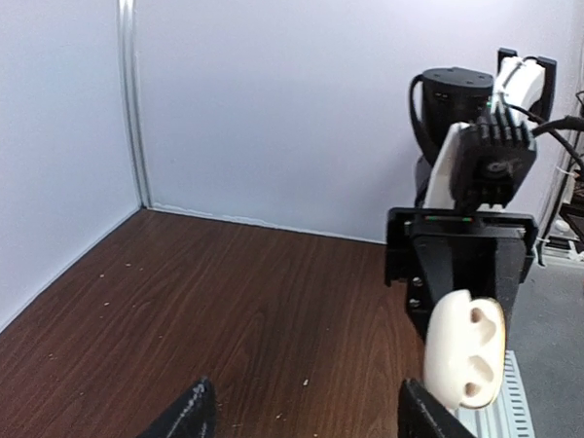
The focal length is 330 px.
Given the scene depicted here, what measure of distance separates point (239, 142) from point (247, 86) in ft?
0.43

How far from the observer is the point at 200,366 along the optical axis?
0.40 m

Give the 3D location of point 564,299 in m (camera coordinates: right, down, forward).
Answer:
(0.552, 0.160, 0.491)

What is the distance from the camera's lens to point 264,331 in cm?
46.3

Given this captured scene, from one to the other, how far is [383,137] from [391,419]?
1.673 ft

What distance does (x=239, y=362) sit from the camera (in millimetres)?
410

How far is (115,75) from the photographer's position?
0.67m

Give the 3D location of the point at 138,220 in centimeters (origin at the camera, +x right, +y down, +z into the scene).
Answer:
(-37.8, 0.2, 74.8)

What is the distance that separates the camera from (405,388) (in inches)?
3.33

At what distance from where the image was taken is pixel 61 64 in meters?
0.50

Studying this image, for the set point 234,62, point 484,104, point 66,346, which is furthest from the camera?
point 234,62

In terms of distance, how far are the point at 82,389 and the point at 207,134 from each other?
0.59 meters

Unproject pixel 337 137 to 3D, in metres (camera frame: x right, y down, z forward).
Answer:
(0.093, -0.168, 0.658)

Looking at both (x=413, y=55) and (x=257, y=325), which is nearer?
(x=257, y=325)

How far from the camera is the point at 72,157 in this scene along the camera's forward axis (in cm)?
58.6

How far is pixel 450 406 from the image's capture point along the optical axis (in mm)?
105

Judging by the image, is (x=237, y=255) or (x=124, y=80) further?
(x=124, y=80)

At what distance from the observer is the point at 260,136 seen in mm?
703

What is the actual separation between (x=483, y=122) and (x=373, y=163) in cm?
55.8

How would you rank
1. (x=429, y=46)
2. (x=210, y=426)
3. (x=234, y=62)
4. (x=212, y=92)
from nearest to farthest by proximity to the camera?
(x=210, y=426)
(x=429, y=46)
(x=234, y=62)
(x=212, y=92)

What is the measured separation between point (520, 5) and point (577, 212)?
819 mm

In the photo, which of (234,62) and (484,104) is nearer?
(484,104)

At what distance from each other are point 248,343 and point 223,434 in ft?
0.48
